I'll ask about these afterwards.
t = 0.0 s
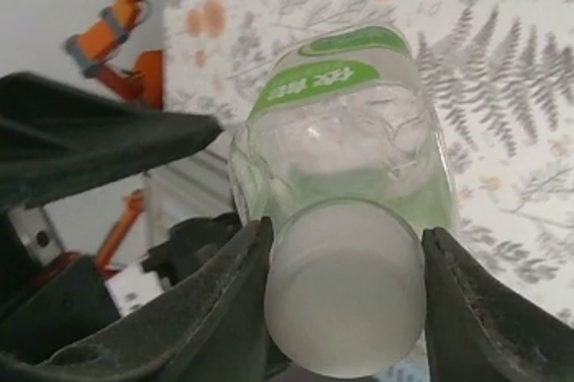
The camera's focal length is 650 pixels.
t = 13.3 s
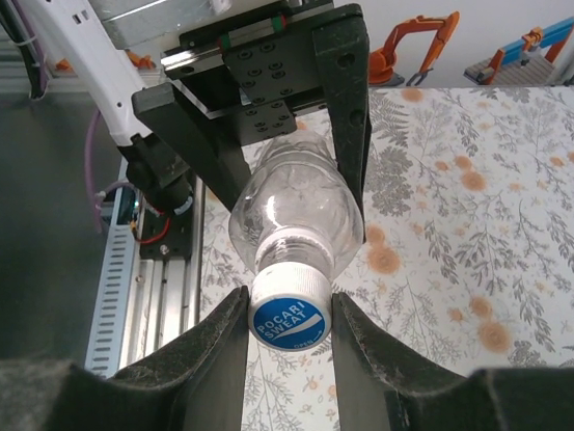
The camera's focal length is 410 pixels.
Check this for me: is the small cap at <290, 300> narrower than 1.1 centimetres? no
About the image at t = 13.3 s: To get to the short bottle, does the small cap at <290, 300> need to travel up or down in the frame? up
